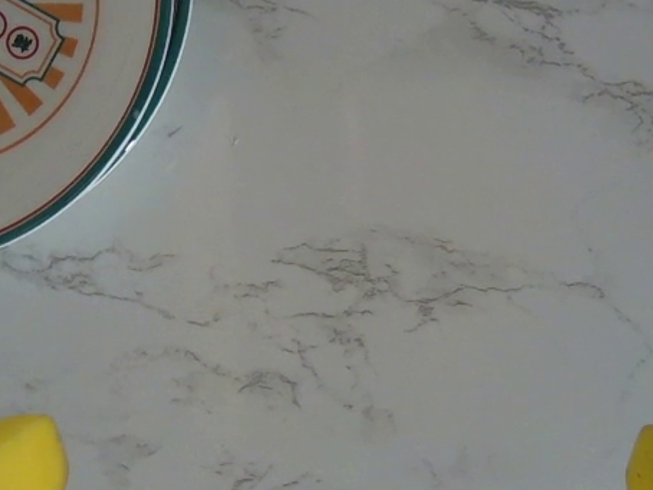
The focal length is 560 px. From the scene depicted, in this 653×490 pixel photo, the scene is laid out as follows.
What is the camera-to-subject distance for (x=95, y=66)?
0.213 m

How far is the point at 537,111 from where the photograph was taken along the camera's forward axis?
8.78 inches

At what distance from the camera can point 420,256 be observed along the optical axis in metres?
0.225

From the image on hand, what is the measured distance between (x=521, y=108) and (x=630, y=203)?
0.189 feet

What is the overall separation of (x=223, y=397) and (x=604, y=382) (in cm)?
15.4

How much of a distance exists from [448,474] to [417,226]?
10.2cm

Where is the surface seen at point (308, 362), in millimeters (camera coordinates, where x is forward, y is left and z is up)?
(227, 7, -48)

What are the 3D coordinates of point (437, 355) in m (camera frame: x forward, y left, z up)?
(0.224, -0.045, -0.045)

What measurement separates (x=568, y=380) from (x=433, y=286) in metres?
0.066

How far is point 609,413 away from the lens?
0.719 feet

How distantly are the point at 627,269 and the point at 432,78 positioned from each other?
109 millimetres

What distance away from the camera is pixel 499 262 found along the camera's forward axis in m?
0.223

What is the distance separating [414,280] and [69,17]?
0.167 meters

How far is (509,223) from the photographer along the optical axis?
0.223 meters

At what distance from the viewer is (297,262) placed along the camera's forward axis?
0.747 feet

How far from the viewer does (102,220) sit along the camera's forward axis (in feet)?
0.763

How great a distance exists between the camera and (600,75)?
22.2cm

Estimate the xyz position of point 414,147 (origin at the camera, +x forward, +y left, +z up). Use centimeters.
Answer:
(22.6, -3.5, 3.9)
